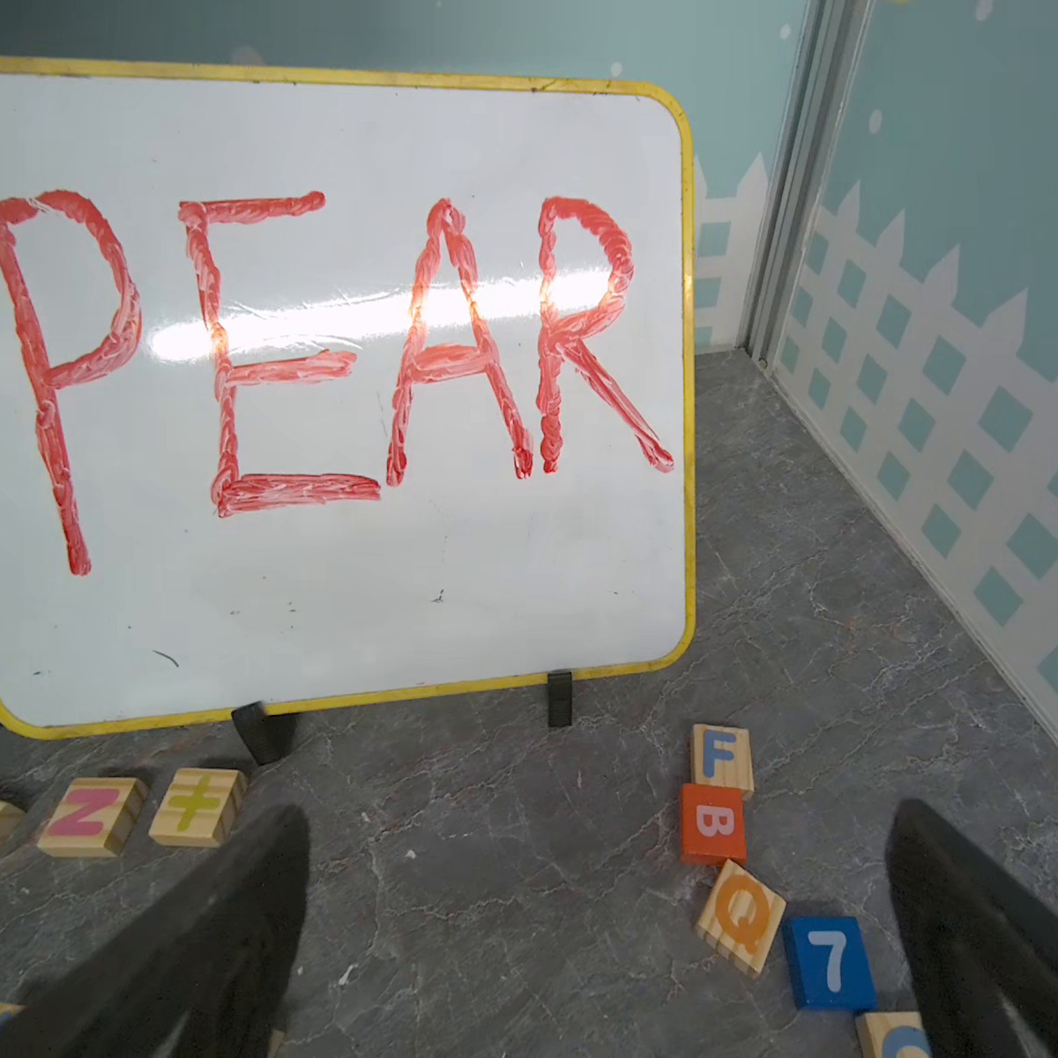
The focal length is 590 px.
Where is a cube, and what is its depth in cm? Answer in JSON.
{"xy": [820, 942], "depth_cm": 25.7}
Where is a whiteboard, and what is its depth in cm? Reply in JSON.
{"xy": [291, 578], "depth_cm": 30.4}
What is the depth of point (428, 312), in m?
0.295
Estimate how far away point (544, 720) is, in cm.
33.5
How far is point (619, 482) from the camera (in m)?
0.323
